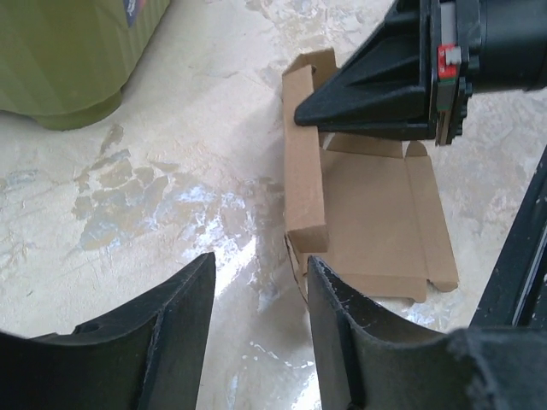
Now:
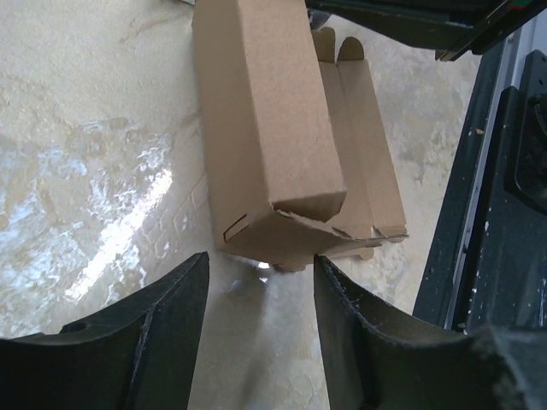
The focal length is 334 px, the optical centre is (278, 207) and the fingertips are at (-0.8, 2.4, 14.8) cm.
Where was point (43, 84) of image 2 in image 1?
[227, 157]
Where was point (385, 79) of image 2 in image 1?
[451, 155]
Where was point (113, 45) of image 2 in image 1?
[264, 135]
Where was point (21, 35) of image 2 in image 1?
[219, 132]
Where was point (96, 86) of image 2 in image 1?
[253, 159]
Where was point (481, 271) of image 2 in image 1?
[537, 314]
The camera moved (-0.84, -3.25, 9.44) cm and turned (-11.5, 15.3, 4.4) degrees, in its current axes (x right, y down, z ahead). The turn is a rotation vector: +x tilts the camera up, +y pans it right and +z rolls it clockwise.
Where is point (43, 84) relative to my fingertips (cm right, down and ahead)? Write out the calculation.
In image 1: (227, 157)
Lens distortion: small
Without the rotation = (227, 157) rotated by (11.5, -15.3, -4.4) degrees = (116, 86)
Parallax in x = 116 - 43 = 73 px
Pixels from centre = 116 - 278 = -162 px
Depth = (focal length · move right - pixels from centre · move ahead) / parallax = (334 · (-0.84) - (-162) · 9.44) / 73 = (-280.56 - (-1529.28)) / 73 = 1248.72 / 73 = 17.1 cm
Right of the camera ≈ -12.2 cm
Down from the camera ≈ -6.4 cm
Offset = (right, down, depth) - fingertips = (-12.2, -6.4, 17.1) - (-0.8, 2.4, 14.8) = (-11.4, -8.8, 2.3) cm
Is that point where the fingertips would close? no
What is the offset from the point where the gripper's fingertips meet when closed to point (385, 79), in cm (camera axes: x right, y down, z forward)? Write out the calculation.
In image 1: (451, 155)
Lens distortion: small
Without the rotation = (451, 155) rotated by (11.5, -15.3, -4.4) degrees = (349, 82)
Parallax in x = 349 - 385 = -36 px
Pixels from centre = 349 - 278 = 71 px
Depth = (focal length · move right - pixels from centre · move ahead) / parallax = (334 · (-0.84) - 71 · 9.44) / (-36) = (-280.56 - 670.24) / (-36) = -950.8 / (-36) = 26.4 cm
Right of the camera ≈ 8.5 cm
Down from the camera ≈ -10.3 cm
Offset = (right, down, depth) - fingertips = (8.5, -10.3, 26.4) - (-0.8, 2.4, 14.8) = (9.3, -12.7, 11.6) cm
Is that point where the fingertips would close? no
